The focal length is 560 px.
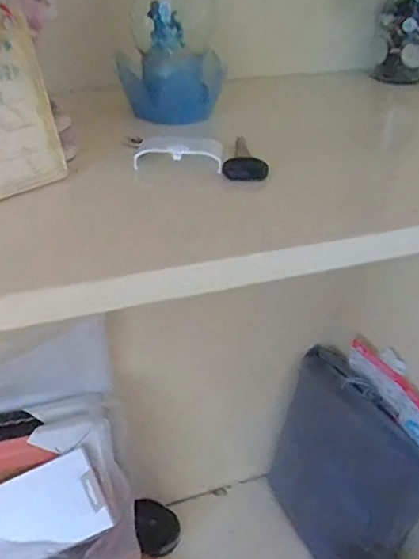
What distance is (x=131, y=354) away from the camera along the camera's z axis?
0.728 m

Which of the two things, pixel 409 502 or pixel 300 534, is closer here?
pixel 409 502

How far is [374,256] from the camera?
0.952 ft

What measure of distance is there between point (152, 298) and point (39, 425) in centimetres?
43.9

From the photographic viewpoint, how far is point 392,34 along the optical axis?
511 mm

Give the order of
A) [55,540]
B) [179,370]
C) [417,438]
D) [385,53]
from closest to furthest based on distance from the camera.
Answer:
1. [385,53]
2. [55,540]
3. [417,438]
4. [179,370]

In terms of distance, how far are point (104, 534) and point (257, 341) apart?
282mm

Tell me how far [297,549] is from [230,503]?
0.112 metres

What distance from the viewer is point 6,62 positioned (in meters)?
0.290

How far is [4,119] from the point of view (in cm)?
29.3

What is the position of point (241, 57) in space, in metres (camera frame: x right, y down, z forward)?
(0.040, -0.277, 0.699)

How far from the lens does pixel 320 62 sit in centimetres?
61.5

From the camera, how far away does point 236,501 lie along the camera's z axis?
838 mm

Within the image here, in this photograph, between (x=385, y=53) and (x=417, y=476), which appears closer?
(x=385, y=53)

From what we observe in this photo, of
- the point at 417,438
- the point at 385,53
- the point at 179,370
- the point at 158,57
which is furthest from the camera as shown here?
the point at 179,370

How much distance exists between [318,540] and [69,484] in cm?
37.5

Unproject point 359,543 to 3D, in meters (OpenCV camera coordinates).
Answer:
(0.193, 0.342, 0.725)

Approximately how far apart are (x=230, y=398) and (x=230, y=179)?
1.551 feet

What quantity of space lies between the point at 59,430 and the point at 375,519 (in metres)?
0.408

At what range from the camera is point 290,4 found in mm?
606

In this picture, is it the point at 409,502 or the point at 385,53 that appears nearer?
the point at 385,53

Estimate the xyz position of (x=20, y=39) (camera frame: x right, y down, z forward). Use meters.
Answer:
(-0.102, -0.128, 0.294)

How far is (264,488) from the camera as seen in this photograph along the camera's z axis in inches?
33.53
